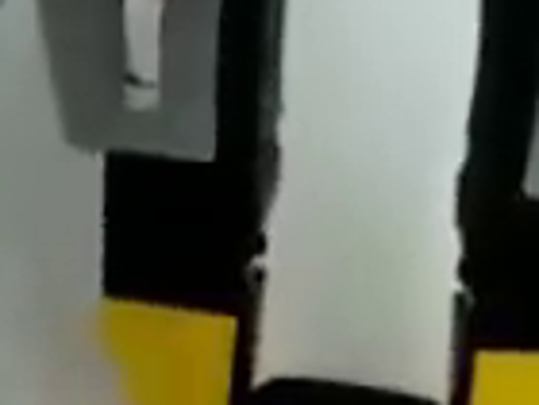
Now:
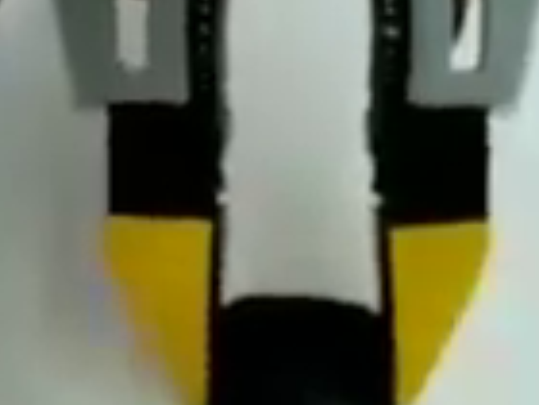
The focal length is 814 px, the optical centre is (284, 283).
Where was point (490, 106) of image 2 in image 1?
out of view
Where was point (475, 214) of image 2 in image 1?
out of view
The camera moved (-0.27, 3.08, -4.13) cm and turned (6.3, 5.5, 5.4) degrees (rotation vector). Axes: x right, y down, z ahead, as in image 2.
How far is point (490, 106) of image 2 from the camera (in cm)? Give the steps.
Same point in image 1: out of view, so can't triangulate
Depth by eye ≈ 14.9 cm
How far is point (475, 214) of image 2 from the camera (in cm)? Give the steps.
Same point in image 1: out of view, so can't triangulate
Depth by eye ≈ 15.8 cm
